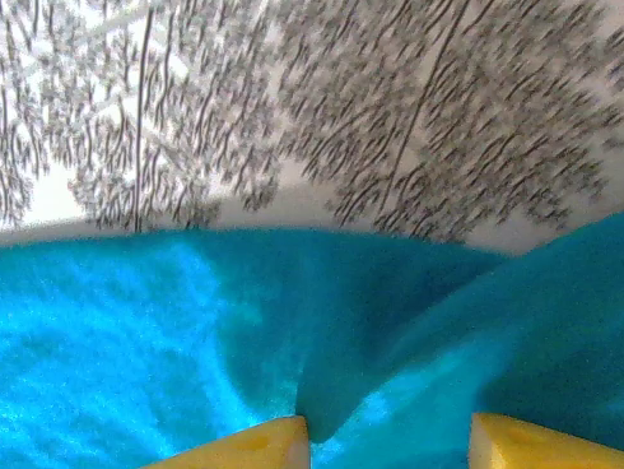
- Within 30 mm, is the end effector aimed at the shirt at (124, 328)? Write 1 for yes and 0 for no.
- 0
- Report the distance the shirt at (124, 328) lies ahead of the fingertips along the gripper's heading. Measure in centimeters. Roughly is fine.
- Approx. 2 cm.
